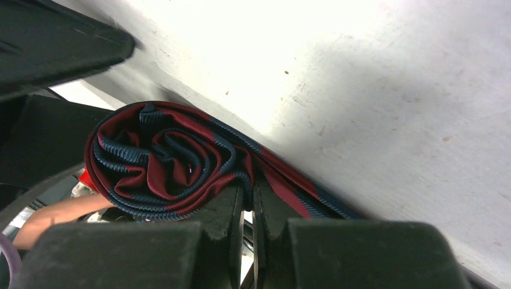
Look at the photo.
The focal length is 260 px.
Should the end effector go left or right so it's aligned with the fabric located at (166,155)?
Left.

